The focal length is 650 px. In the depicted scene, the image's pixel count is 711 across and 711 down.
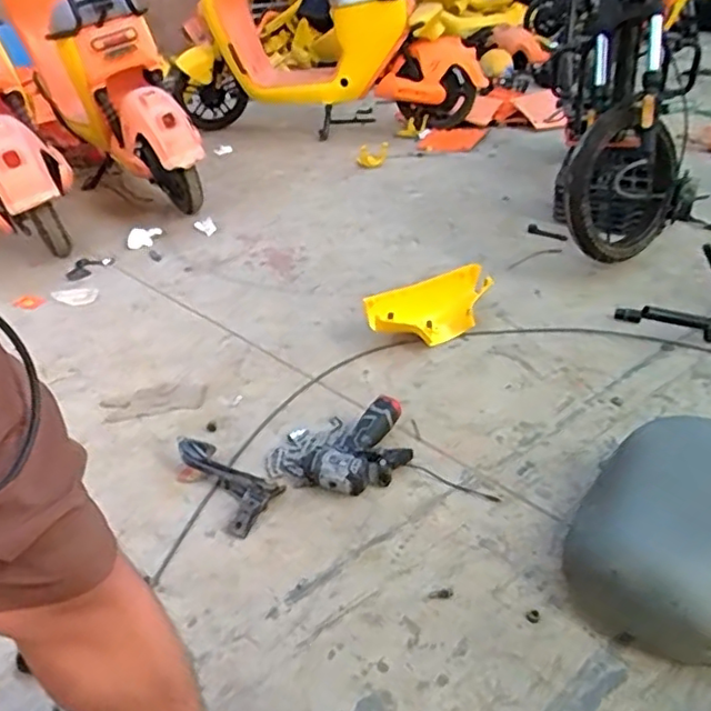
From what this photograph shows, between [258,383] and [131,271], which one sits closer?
[258,383]

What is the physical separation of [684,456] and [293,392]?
2.400 ft

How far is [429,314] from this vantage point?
138.9 centimetres

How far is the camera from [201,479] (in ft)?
3.617

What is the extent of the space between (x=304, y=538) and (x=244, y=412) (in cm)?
35.6

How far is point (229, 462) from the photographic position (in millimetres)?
1147

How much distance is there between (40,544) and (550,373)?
1.076m

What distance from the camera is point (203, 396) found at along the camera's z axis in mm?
1305

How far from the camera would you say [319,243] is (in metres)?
1.867

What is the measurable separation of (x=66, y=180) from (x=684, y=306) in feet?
5.439

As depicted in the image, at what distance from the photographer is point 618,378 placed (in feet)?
4.167

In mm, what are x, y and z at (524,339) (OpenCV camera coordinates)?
(367, -35, 1403)

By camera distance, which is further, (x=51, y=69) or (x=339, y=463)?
(x=51, y=69)

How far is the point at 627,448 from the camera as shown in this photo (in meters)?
1.006

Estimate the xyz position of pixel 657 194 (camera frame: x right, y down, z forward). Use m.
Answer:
(0.691, -0.368, 1.472)

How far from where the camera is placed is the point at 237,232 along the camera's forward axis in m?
2.011

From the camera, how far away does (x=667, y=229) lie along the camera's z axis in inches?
61.58

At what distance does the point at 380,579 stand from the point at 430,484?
20.4 cm

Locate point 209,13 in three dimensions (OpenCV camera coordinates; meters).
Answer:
(-0.550, -1.286, 2.439)

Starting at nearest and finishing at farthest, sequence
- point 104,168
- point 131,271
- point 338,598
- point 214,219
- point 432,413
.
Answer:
point 338,598 → point 432,413 → point 131,271 → point 214,219 → point 104,168

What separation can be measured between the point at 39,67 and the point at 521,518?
2.369 meters

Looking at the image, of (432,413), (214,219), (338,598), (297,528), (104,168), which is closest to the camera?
(338,598)

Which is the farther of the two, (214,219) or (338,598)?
(214,219)
